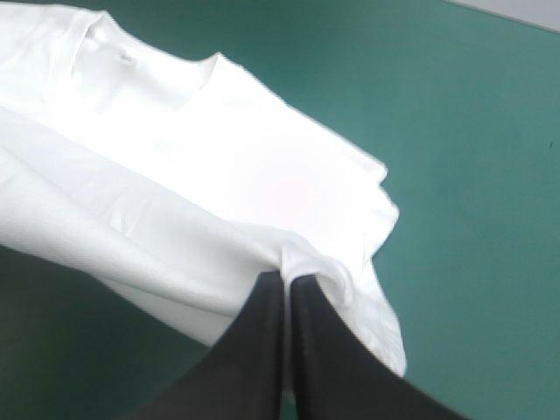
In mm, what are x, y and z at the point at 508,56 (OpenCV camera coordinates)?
(223, -130, 424)

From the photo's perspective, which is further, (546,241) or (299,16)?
(299,16)

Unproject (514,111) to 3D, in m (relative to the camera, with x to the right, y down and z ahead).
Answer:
(0.212, -0.071, 0.394)

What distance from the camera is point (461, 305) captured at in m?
0.316

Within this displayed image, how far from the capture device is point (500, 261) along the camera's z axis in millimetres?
331

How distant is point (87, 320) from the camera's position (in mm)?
314

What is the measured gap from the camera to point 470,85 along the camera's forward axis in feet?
1.340

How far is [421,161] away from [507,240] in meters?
0.090

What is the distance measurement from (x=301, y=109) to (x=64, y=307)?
251mm

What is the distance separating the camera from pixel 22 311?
0.317 meters

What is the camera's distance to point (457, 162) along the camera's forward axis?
1.215ft

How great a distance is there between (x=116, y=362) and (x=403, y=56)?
365mm

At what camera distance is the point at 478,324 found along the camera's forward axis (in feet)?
1.016

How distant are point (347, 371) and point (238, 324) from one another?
0.027 metres

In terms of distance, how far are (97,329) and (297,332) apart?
0.870 feet

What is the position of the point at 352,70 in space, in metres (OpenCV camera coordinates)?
(0.071, -0.115, 0.419)

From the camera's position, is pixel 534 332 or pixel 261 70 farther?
pixel 261 70

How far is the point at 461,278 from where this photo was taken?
0.325 m

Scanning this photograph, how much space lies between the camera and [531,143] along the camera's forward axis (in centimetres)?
37.8

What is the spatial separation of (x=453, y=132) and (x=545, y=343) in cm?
18.0
